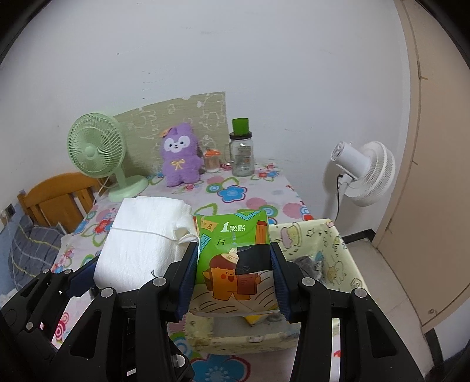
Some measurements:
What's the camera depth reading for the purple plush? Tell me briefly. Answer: The depth is 21.9 in.
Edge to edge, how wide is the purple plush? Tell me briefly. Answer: Around 4.6 in, I'd say.
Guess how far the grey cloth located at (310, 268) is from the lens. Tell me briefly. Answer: Depth: 8.8 in.
